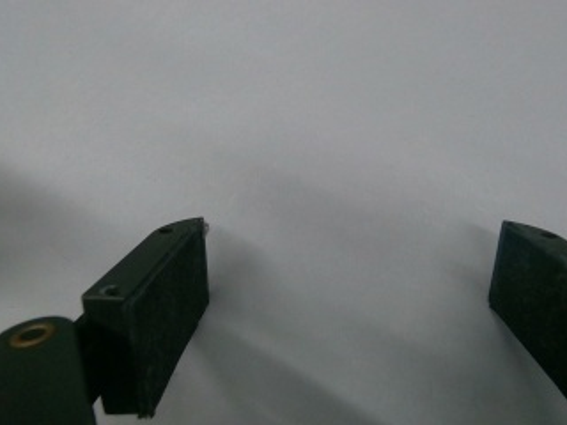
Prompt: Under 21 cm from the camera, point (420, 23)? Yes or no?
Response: yes

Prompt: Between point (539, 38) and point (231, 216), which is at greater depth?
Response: point (539, 38)

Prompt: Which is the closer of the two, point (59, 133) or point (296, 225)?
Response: point (296, 225)

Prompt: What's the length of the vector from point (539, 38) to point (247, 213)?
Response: around 14.0 cm

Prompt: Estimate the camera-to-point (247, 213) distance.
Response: around 11.6 cm

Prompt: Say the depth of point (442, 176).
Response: around 11.8 cm

